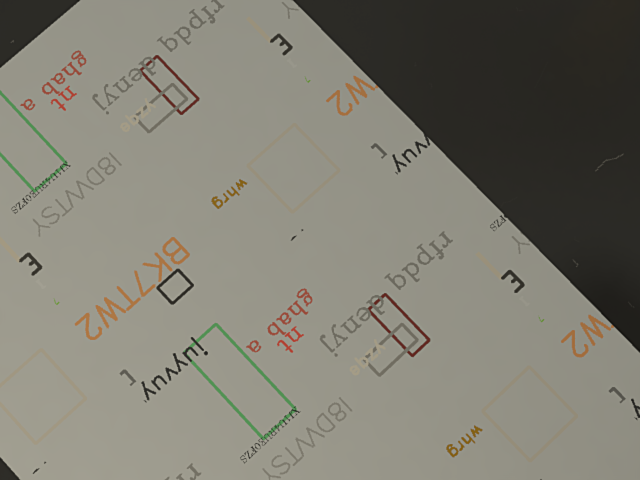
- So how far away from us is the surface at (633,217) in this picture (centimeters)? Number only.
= 64.9
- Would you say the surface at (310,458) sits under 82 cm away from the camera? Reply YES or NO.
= YES.
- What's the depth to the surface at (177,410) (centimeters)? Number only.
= 62.8
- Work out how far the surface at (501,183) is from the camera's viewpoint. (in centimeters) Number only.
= 65.1
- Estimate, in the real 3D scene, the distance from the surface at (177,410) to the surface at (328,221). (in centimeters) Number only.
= 9.6
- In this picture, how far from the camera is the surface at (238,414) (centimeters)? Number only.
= 62.8
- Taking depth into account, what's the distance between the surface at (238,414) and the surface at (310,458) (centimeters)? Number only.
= 3.3
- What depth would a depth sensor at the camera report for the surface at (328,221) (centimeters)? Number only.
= 64.6
